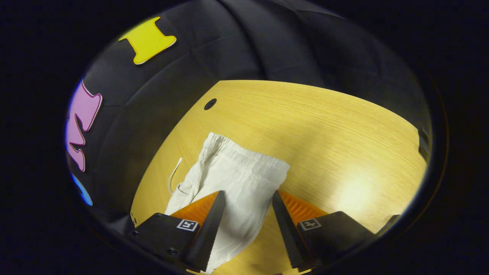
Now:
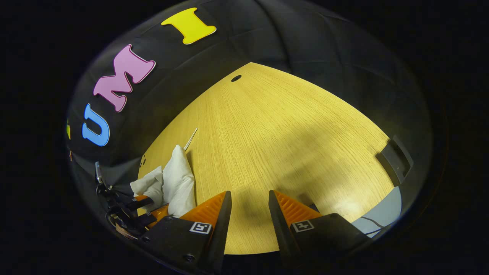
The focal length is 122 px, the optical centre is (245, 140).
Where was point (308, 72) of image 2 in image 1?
[289, 79]
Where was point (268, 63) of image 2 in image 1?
[239, 79]
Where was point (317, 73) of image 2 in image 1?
[299, 78]
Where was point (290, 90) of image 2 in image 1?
[310, 100]
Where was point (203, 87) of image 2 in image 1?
[169, 123]
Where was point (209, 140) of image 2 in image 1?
hidden
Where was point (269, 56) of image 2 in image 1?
[239, 70]
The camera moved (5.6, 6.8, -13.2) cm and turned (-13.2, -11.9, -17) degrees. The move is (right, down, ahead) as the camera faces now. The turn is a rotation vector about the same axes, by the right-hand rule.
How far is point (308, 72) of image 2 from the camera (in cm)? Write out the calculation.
Match in image 1: (289, 79)
Lens distortion: too large to triangulate
Depth ~ 45.3 cm
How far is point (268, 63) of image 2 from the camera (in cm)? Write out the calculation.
Match in image 1: (239, 79)
Lens distortion: too large to triangulate
Depth ~ 54.0 cm
